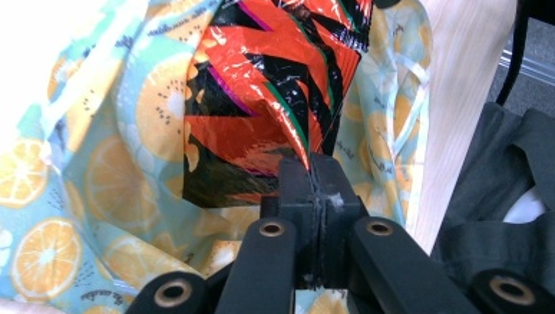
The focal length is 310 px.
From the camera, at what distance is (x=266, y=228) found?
2.88 inches

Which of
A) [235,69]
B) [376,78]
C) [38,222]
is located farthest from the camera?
[376,78]

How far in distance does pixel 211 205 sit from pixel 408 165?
15.6 cm

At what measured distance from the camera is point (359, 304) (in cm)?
7.2

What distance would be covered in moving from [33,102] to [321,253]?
12.18 inches

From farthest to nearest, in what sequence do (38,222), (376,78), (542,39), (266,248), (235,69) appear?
(542,39) > (376,78) > (38,222) > (235,69) > (266,248)

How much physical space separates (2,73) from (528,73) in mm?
1582

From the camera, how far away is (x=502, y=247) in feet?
0.94

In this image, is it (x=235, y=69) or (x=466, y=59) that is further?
(x=466, y=59)

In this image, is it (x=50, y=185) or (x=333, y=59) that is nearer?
(x=333, y=59)

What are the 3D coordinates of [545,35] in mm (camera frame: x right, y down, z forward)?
(1153, -524, 1314)

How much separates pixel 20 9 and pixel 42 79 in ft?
0.34

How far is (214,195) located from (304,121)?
0.09 m

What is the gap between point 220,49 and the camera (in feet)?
0.40

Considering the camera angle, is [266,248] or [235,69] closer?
[266,248]

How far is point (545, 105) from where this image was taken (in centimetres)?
115.7

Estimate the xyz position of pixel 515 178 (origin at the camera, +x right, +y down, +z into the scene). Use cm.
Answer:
(24.9, 2.3, 32.0)

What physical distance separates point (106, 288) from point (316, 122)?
0.623ft

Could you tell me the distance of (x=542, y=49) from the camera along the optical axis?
1278mm

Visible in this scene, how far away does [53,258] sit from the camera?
21.9 cm

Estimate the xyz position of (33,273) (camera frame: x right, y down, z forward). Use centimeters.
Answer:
(-16.8, 8.0, 21.5)

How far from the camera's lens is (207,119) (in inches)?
5.00

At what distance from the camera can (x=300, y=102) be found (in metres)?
0.10
